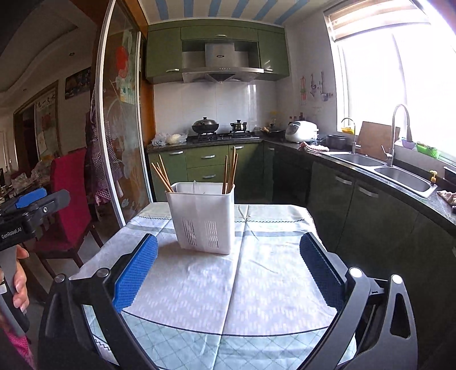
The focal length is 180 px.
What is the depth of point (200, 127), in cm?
189.0
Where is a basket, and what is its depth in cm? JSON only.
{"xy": [201, 212], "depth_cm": 35.7}
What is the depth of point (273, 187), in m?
1.811
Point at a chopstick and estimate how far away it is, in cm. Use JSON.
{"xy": [164, 181], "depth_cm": 36.0}
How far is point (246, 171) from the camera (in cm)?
199.4
